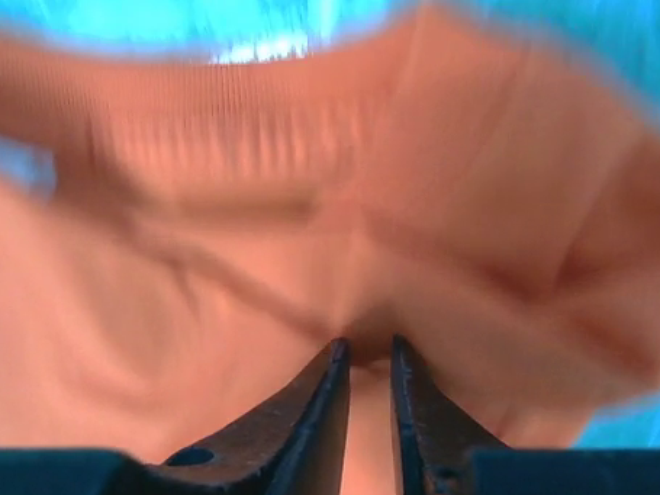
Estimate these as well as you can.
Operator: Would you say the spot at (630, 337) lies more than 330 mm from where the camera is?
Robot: no
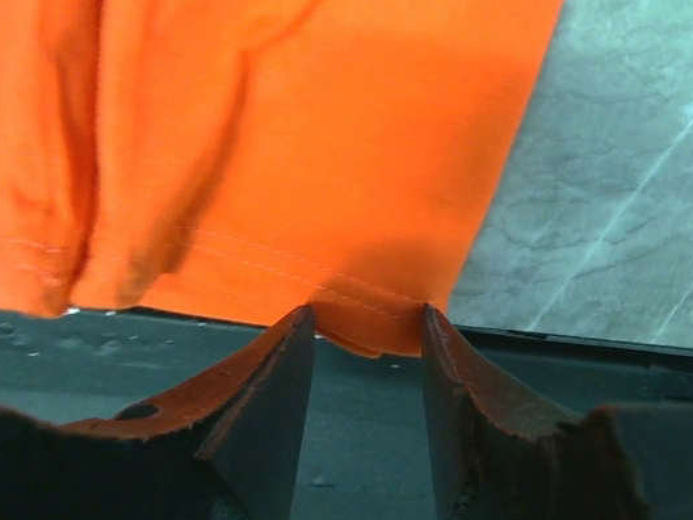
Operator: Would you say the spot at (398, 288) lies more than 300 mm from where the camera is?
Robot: no
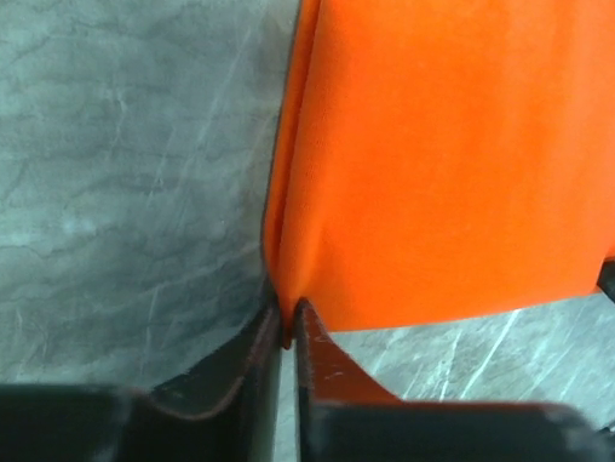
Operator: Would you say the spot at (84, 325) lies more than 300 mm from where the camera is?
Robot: no
